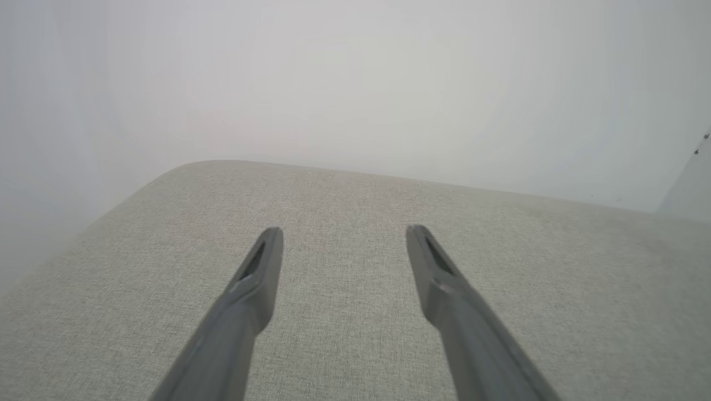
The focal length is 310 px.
Report the depth value at the spot at pixel (599, 12).
~0.540 m.
Estimate depth: the spot at pixel (575, 61).
~0.586 m.
Okay, the spot at pixel (656, 233) versus the spot at pixel (427, 300): which one's closer to the camera?
The spot at pixel (427, 300).
Find the depth of the spot at pixel (456, 95).
~0.626 m.
